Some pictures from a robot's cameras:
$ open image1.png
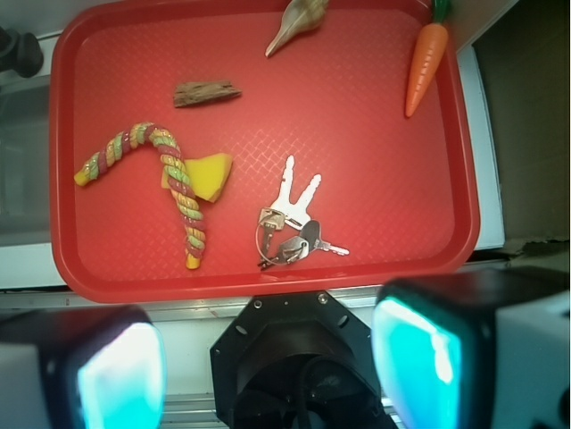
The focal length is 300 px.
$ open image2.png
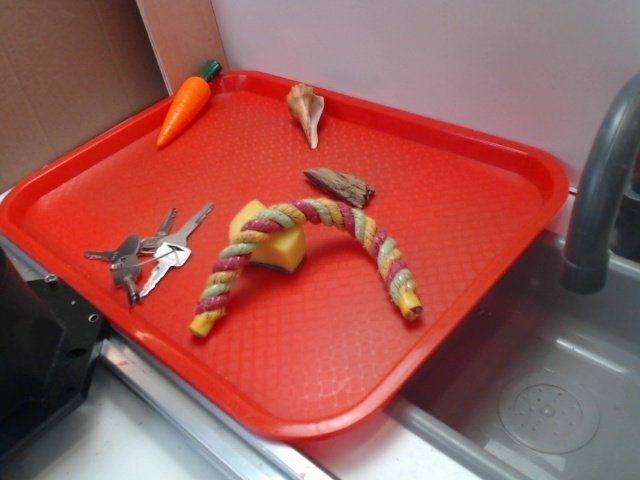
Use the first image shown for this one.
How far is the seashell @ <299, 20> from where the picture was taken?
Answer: Around 293 millimeters
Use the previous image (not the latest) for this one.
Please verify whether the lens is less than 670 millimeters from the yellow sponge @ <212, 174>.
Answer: Yep
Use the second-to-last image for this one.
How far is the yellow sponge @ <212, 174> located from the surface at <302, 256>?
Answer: Around 118 millimeters
